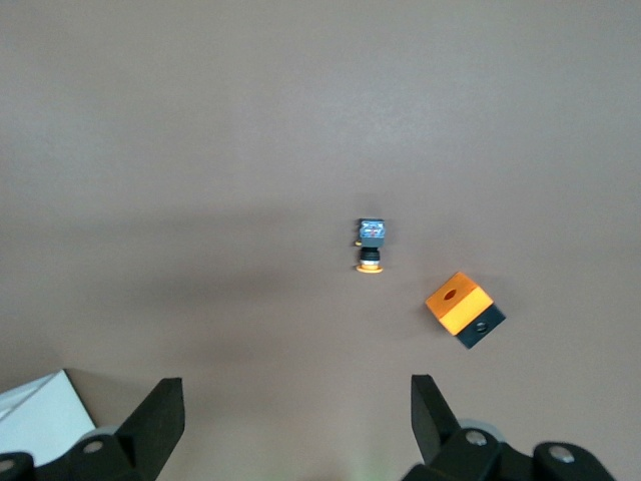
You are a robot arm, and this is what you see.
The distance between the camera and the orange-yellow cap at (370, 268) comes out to 0.57 m.
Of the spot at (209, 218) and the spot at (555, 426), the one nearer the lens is the spot at (209, 218).
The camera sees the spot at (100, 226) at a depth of 0.57 m.
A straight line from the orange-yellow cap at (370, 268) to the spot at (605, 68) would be 0.43 m long.
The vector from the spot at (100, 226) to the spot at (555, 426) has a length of 0.81 m.
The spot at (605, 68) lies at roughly 0.54 m from the camera.
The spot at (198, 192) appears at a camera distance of 0.57 m.
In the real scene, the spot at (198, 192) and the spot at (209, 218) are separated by 0.04 m, point to point.
